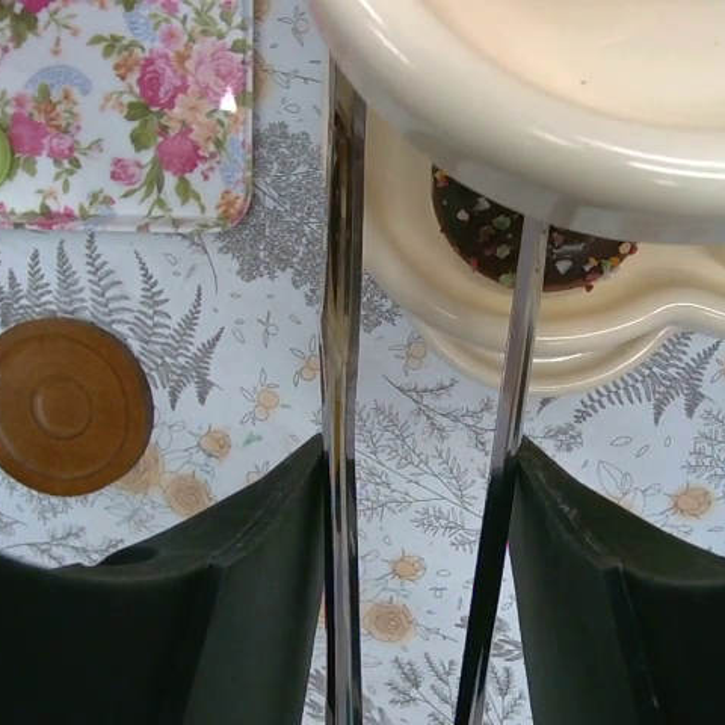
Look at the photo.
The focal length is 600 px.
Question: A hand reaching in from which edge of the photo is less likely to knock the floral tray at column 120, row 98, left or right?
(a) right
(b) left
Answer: a

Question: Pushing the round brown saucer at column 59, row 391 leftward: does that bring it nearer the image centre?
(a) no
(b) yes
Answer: a

